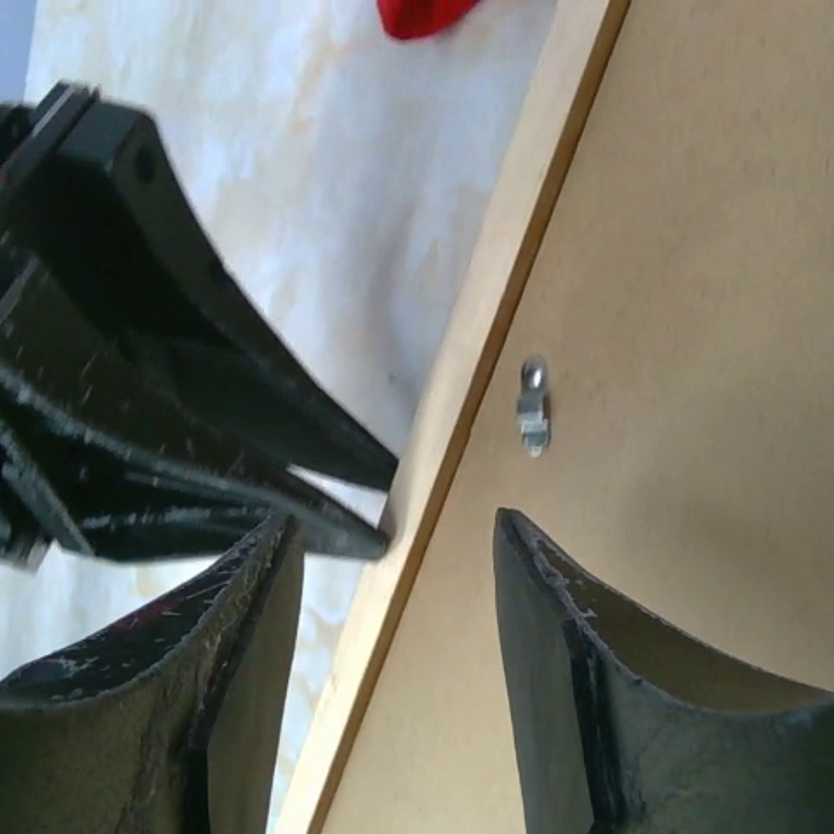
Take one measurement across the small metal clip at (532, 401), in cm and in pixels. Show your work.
Physical size: about 2.4 cm
Edges: (531, 358), (534, 456)
Apparent size = sqrt((534 - 531)^2 + (456 - 358)^2) = 98 px
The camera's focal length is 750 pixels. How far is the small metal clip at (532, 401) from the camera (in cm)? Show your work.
Distance from the camera = focal length * physical size / apparent size = 750 * 2.4 / 98 = 18.4 cm
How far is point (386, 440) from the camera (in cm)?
24.5
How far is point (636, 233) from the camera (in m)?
0.169
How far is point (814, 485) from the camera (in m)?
0.144
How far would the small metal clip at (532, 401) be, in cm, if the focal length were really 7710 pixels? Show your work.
Distance from the camera = focal length * physical size / apparent size = 7710 * 2.4 / 98 = 188.8 cm
